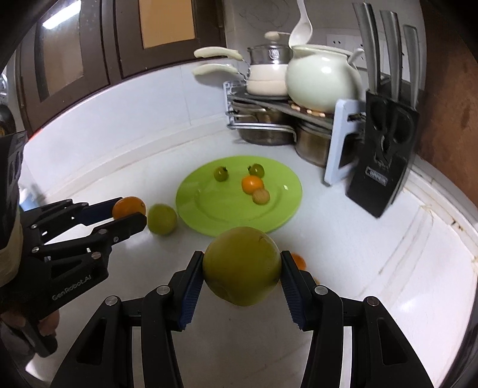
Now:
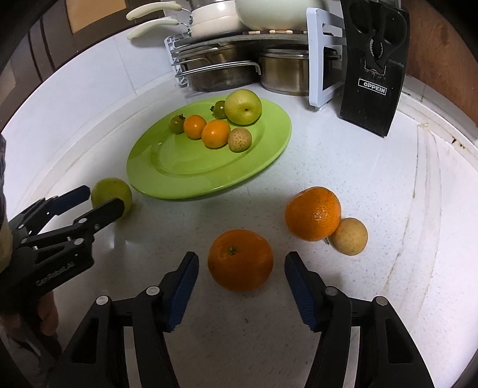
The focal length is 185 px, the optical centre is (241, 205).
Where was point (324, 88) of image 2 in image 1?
[341, 166]
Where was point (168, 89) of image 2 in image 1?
[219, 127]
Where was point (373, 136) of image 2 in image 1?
[369, 216]
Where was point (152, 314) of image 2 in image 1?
on the gripper
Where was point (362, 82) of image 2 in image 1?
[369, 170]
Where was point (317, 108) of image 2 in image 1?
[329, 185]
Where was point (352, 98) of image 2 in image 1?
[358, 182]
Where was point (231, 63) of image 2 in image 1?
[275, 126]
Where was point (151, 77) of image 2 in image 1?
[207, 113]
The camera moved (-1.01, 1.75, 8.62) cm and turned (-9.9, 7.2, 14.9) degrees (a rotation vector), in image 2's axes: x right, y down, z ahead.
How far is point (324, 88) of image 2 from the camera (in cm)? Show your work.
Same point in image 1: (341, 166)
Lens distortion: too large to triangulate
Depth by eye ≈ 22.9 cm
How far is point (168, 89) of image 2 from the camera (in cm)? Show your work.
Same point in image 1: (219, 127)
Lens distortion: too large to triangulate
Depth by eye ≈ 41.7 cm
